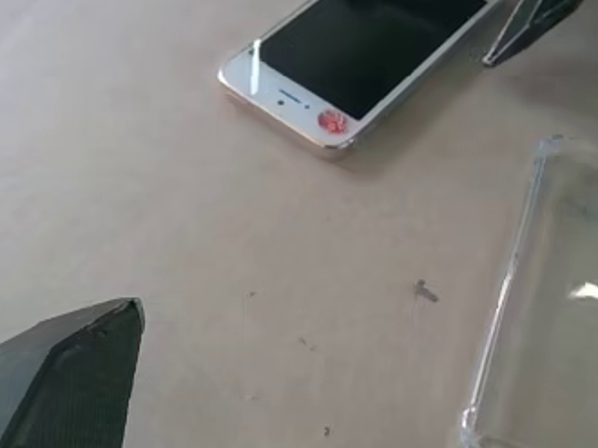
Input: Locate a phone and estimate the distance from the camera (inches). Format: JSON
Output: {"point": [370, 33], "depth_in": 11}
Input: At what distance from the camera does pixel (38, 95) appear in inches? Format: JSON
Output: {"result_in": 10}
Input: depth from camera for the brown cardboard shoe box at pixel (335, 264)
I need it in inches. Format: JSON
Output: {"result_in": null}
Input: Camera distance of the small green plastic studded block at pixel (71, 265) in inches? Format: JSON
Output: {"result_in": null}
